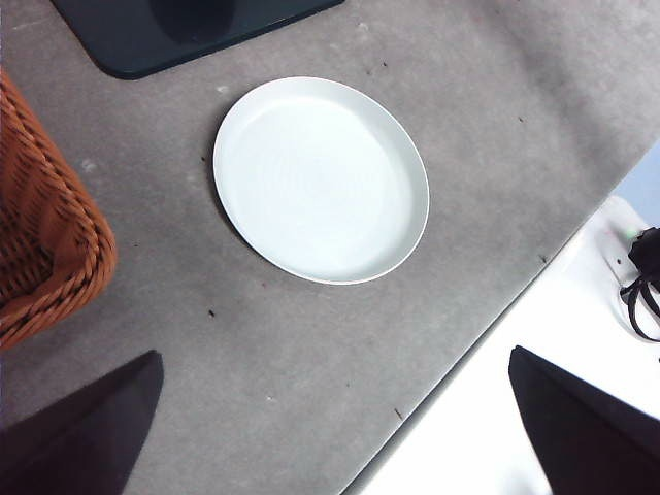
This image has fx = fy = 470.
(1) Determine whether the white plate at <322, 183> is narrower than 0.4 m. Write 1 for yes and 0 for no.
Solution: 1
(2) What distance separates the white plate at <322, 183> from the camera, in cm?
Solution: Estimated at 39.9 cm.
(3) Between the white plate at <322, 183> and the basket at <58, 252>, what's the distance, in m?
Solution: That's roughly 0.201 m.
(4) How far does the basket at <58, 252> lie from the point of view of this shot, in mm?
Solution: Maybe 288 mm.
